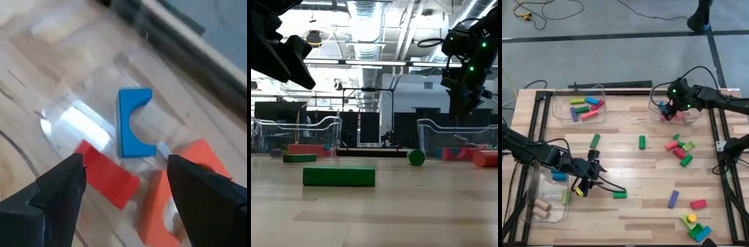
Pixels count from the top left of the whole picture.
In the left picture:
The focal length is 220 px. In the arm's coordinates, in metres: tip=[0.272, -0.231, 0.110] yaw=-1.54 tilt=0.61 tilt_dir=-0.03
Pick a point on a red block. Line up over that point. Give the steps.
Red block: pixel (106, 174)
Where the gripper would land: (114, 170)
Error right in the image: about -0.007 m
Error up in the image: about -0.004 m
Image right, in the arm's axes = (cos(yaw), sin(yaw)) = (cos(-1.54), sin(-1.54)) = (0.031, -1.000)
Image up, in the arm's axes = (-sin(yaw), cos(yaw)) = (1.000, 0.031)
Move = error right * image right + error up * image up = -0.007 * (0.031, -1.000) + (-0.004) * (1.000, 0.031) = (-0.004, 0.007) m
New position = tip + move = (0.272, -0.231) + (-0.004, 0.007) = (0.268, -0.224) m
Length of the move = sqrt((-0.004)^2 + 0.007^2) = 0.008 m
Lined up already (within 0.02 m)? 0.008 < 0.02, so yes
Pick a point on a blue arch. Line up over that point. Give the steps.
Blue arch: pixel (126, 130)
Where the gripper would land: (114, 170)
Error right in the image: about 0.010 m
Error up in the image: about 0.034 m
Image right, in the arm's axes = (cos(yaw), sin(yaw)) = (cos(-1.54), sin(-1.54)) = (0.031, -1.000)
Image up, in the arm's axes = (-sin(yaw), cos(yaw)) = (1.000, 0.031)
Move = error right * image right + error up * image up = 0.010 * (0.031, -1.000) + 0.034 * (1.000, 0.031) = (0.034, -0.009) m
New position = tip + move = (0.272, -0.231) + (0.034, -0.009) = (0.306, -0.240) m
Length of the move = sqrt(0.034^2 + (-0.009)^2) = 0.035 m
Lined up already (within 0.02 m)? 0.035 >= 0.02, so no
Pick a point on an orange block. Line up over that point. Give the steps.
Orange block: pixel (157, 206)
Where the gripper would land: (114, 170)
Error right in the image: about 0.034 m
Error up in the image: about -0.030 m
Image right, in the arm's axes = (cos(yaw), sin(yaw)) = (cos(-1.54), sin(-1.54)) = (0.031, -1.000)
Image up, in the arm's axes = (-sin(yaw), cos(yaw)) = (1.000, 0.031)
Move = error right * image right + error up * image up = 0.034 * (0.031, -1.000) + (-0.030) * (1.000, 0.031) = (-0.029, -0.035) m
New position = tip + move = (0.272, -0.231) + (-0.029, -0.035) = (0.243, -0.266) m
Length of the move = sqrt((-0.029)^2 + (-0.035)^2) = 0.045 m
Lined up already (within 0.02 m)? 0.045 >= 0.02, so no
